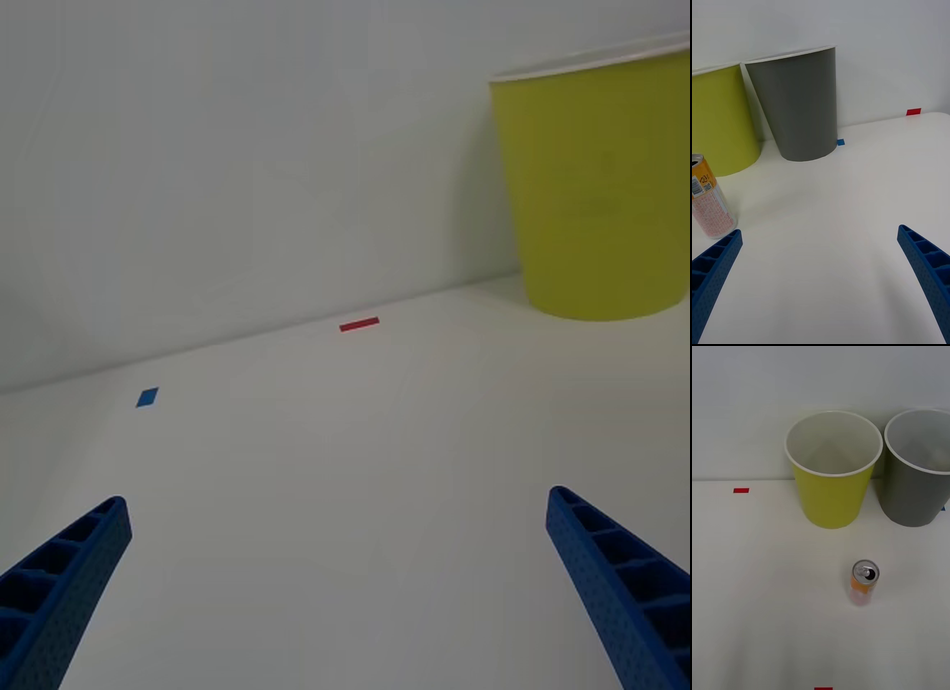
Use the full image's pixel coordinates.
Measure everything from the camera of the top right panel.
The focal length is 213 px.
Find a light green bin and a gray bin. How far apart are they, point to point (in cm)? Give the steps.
Light green bin: at (719, 121), depth ~ 44.7 cm
Gray bin: at (796, 104), depth ~ 42.2 cm
Offset across the image ~ 16.9 cm
Depth offset = 44.7 - 42.2 = 2.5 cm
Total distance = sqrt(offset across the image**2 + depth offset**2) = sqrt(16.9**2 + 2.5**2) = 17.1 cm
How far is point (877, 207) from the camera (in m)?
0.347
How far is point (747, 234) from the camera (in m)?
0.342
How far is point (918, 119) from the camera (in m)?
0.616
